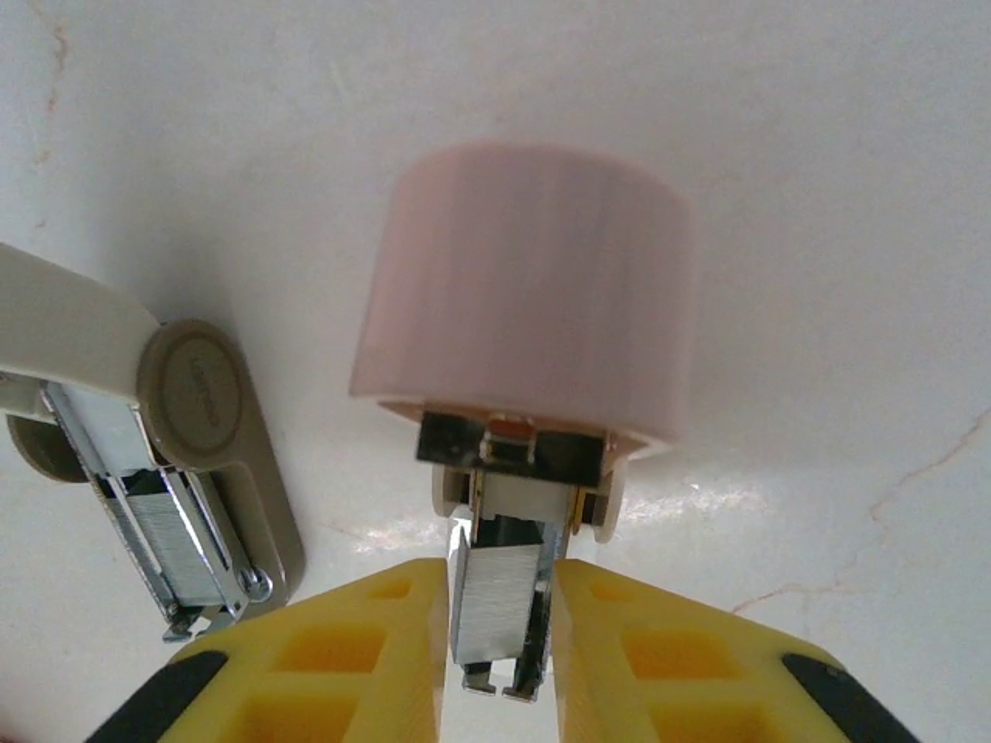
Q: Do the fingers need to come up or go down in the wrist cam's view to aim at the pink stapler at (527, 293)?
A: Up
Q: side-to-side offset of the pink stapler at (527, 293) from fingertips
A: 3 mm right
